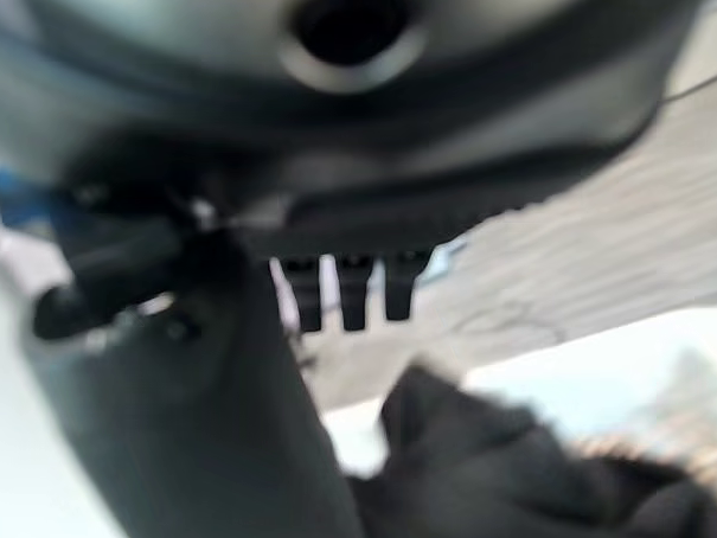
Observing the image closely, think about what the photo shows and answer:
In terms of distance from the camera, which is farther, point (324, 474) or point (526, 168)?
point (324, 474)

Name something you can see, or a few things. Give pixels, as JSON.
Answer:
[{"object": "black garment", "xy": [507, 482]}]

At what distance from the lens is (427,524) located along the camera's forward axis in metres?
0.123

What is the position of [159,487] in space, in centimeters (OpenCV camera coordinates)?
(-4.3, 4.7, 7.4)

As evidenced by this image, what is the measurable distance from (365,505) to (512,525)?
51mm

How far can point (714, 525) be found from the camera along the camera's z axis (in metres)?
0.121

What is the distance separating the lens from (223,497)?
0.079m

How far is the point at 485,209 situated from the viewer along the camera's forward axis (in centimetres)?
6.2

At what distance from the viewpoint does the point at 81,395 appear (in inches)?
2.55

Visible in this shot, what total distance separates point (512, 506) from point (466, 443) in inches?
1.02

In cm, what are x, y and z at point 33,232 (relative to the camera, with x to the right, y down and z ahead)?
(-4.7, -0.5, 5.1)

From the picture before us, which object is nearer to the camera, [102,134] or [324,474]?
[102,134]

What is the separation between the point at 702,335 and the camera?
6.52 inches

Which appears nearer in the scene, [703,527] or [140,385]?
[140,385]

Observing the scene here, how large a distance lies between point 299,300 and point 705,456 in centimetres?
21.8

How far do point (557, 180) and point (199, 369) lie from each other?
7.1 cm

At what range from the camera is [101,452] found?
0.071 metres

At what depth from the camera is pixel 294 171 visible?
52 millimetres
